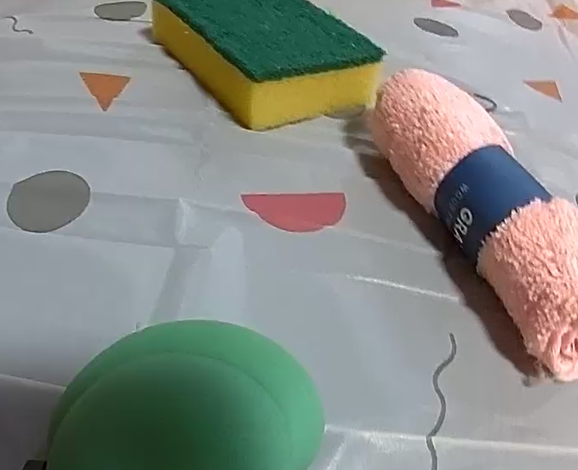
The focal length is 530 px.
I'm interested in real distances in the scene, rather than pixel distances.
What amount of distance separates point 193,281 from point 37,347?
5.1cm

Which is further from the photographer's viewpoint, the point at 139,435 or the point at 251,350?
the point at 251,350

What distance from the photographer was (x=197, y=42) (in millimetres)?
225

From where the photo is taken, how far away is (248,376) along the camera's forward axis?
0.334ft

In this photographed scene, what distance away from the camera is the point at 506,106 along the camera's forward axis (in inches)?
10.66

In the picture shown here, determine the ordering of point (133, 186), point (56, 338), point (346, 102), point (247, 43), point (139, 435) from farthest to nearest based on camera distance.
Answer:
point (346, 102) > point (247, 43) > point (133, 186) > point (56, 338) > point (139, 435)

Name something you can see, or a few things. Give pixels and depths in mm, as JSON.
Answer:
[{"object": "soft green squeeze bottle", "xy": [183, 457], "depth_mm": 84}, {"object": "rolled pink towel", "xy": [506, 219], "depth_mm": 162}, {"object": "patterned tablecloth", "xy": [200, 219], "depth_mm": 177}, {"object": "yellow-green sponge", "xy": [264, 53], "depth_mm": 208}]

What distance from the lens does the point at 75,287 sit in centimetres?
15.0

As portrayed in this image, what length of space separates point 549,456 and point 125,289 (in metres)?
0.142

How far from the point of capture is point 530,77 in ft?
0.995

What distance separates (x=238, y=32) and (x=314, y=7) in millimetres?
53

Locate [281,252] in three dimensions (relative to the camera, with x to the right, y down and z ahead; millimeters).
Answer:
(-3, 6, 173)

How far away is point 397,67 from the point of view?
0.276 metres

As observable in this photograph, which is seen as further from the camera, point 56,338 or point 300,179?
point 300,179

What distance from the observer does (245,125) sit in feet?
0.714

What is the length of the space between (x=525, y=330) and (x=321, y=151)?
0.105 m

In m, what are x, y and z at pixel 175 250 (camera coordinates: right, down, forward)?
(-0.036, 0.005, 0.166)

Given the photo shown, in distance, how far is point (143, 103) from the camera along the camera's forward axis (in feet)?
0.723
